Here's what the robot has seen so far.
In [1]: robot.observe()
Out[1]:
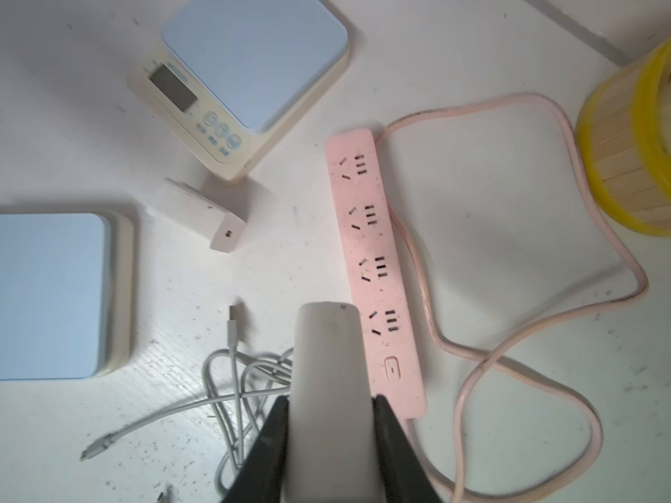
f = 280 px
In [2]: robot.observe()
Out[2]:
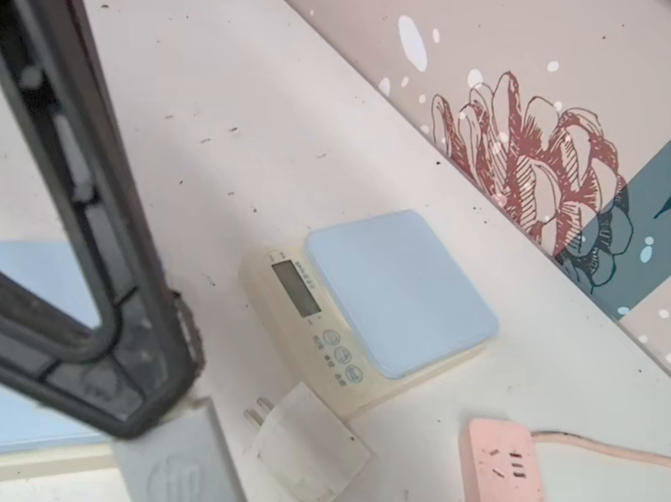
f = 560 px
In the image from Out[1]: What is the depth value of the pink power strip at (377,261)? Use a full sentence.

The pink power strip at (377,261) appears at a camera distance of 9.1 inches.

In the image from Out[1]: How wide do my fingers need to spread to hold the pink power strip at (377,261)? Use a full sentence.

Edge to edge, the pink power strip at (377,261) spans 1.7 inches.

